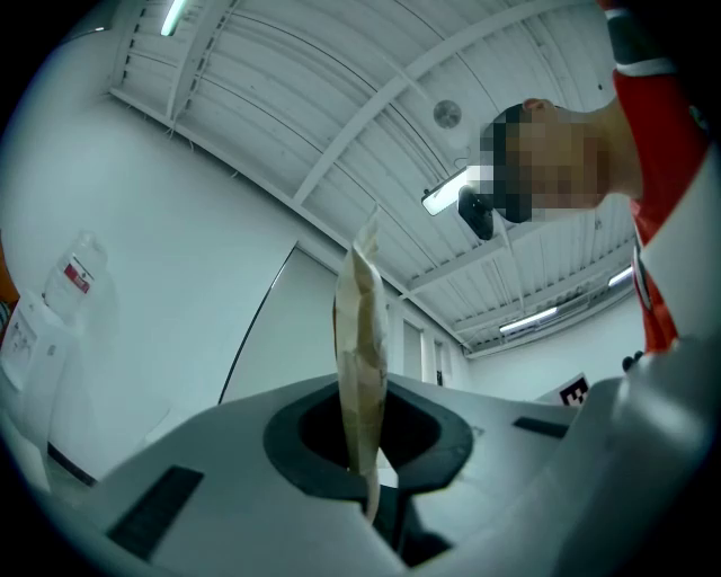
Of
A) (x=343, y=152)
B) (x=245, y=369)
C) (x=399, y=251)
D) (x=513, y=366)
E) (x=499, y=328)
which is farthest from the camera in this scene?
(x=513, y=366)

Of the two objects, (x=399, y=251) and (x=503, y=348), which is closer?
(x=399, y=251)

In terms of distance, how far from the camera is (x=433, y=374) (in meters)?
2.452

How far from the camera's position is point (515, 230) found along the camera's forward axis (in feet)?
5.076

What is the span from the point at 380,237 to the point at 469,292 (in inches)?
71.61

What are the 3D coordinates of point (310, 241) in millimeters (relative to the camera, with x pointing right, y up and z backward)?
(-551, 496, -1751)

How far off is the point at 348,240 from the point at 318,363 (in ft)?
4.376

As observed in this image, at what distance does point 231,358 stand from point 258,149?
1.899 m

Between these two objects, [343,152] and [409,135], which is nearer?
[409,135]

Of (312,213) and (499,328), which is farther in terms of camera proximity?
(499,328)

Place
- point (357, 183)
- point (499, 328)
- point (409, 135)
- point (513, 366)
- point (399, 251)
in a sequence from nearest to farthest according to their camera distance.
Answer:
point (409, 135)
point (357, 183)
point (399, 251)
point (499, 328)
point (513, 366)

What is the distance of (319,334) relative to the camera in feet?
5.188

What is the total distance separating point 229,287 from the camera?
3.376 feet

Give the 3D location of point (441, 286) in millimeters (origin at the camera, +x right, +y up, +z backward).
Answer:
(1260, 15, -2553)

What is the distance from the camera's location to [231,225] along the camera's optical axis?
118.2 cm

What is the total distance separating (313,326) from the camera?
157.1 cm

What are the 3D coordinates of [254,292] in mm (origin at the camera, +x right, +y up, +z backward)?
(-806, -35, -1151)

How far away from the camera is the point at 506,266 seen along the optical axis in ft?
6.699

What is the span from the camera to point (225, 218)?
3.814ft

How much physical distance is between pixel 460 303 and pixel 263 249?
3.105m

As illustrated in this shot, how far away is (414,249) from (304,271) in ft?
4.450

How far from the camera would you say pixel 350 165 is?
1.407m

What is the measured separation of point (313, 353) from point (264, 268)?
0.855 meters
